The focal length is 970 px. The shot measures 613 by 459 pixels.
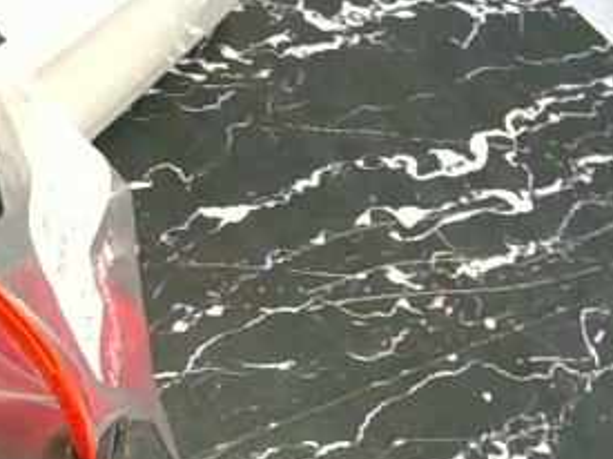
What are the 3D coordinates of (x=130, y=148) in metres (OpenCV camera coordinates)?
(-0.102, -0.046, 0.551)

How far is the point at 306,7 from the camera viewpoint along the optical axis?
0.680 metres

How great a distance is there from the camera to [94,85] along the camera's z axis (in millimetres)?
466

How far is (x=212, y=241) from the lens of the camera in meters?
0.522

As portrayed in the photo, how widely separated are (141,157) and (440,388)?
20.7 centimetres

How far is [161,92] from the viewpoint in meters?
0.587

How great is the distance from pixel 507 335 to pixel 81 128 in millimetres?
251

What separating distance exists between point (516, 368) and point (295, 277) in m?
0.125

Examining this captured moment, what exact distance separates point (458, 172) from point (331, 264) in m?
0.122

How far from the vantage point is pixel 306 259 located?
533mm

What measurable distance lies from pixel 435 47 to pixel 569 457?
30.6 cm

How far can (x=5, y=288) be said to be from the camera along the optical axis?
14.8 centimetres

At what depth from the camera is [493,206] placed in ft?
1.979

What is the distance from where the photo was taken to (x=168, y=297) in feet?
1.608

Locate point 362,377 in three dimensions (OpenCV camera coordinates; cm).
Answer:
(2.6, 7.5, 49.2)

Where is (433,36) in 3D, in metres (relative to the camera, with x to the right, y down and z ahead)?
(0.083, -0.130, 0.698)

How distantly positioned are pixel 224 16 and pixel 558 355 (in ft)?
0.956

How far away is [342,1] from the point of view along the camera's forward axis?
2.284 ft
